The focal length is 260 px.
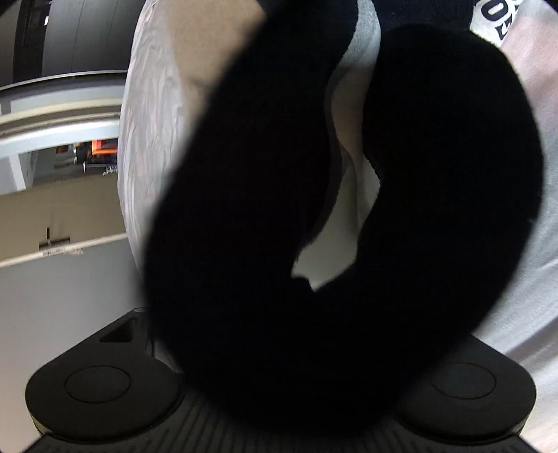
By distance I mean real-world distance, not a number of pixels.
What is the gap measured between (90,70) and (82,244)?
119.8cm

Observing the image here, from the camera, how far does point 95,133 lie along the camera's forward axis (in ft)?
7.658

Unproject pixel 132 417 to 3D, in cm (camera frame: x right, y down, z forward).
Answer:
(-3.2, 4.0, 3.9)

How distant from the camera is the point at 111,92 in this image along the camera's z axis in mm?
1337

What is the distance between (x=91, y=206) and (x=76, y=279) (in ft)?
1.857

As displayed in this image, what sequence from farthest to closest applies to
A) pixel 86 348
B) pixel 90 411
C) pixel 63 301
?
1. pixel 63 301
2. pixel 86 348
3. pixel 90 411

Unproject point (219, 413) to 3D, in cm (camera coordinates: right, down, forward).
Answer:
(-1.4, 4.1, 4.8)

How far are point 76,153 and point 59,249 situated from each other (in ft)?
8.912

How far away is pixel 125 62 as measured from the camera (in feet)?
4.104

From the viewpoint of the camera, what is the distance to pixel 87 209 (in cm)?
154.7

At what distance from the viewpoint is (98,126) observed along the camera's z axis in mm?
2294

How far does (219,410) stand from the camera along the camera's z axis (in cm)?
4.8

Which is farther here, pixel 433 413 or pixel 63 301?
pixel 63 301

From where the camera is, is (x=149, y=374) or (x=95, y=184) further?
(x=95, y=184)

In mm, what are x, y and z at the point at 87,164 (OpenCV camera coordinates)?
(-3149, -1115, 3295)

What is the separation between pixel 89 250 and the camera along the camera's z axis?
4.847 ft

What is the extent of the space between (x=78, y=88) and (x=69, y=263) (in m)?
1.209

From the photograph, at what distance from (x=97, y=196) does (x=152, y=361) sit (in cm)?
215.4

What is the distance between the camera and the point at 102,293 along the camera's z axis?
4.608 feet

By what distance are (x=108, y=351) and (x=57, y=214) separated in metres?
2.080

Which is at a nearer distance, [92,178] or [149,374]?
[149,374]

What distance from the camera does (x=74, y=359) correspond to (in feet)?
0.168

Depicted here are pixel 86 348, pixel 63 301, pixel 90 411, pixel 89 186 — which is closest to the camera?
pixel 90 411
